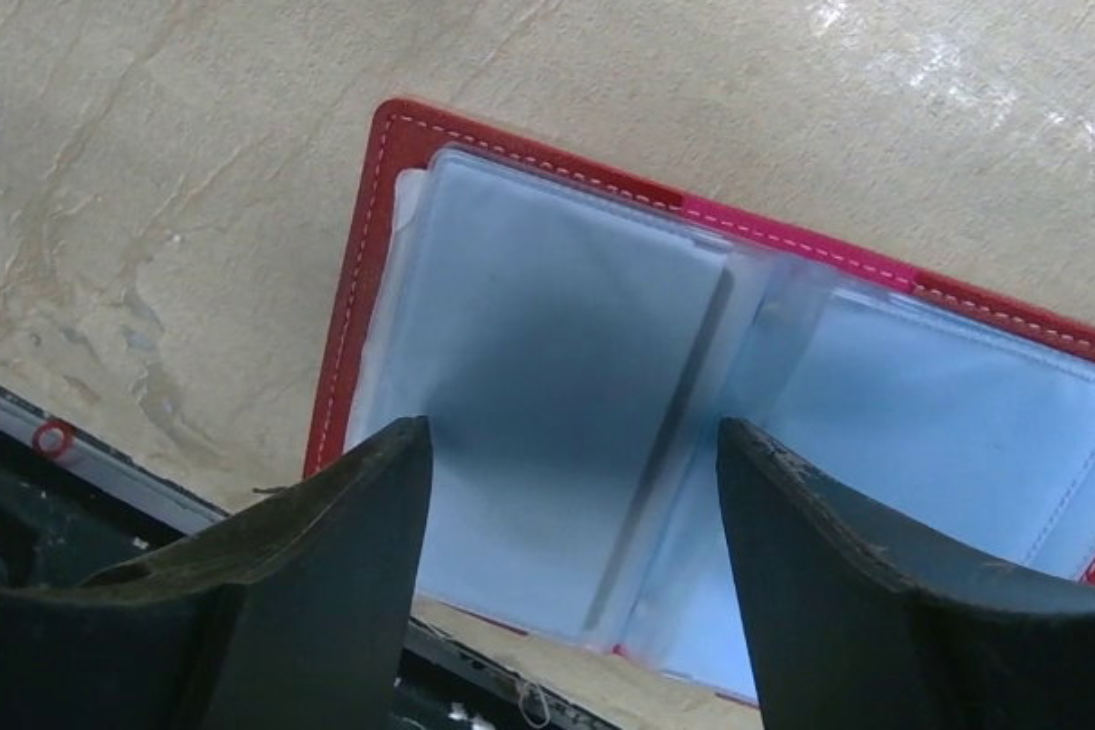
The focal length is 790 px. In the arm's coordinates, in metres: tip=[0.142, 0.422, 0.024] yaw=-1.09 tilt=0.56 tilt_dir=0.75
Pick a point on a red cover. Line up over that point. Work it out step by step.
Red cover: pixel (416, 129)
Going straight down, the gripper lands at: (575, 436)
Offset right in the picture ≈ -0.031 m
Offset up in the picture ≈ 0.058 m
Picture right, in the arm's axes = (cos(yaw), sin(yaw)) = (cos(-1.09), sin(-1.09)) = (0.462, -0.887)
Picture up, in the arm's axes = (-sin(yaw), cos(yaw)) = (0.887, 0.462)
Move = offset right * picture right + offset up * picture up = -0.031 * (0.462, -0.887) + 0.058 * (0.887, 0.462) = (0.037, 0.054) m
Target = tip + move = (0.142, 0.422) + (0.037, 0.054) = (0.179, 0.476) m
Length of the move = sqrt(0.037^2 + 0.054^2) = 0.065 m
Lined up before the move (within 0.02 m)? 0.065 >= 0.02, so no
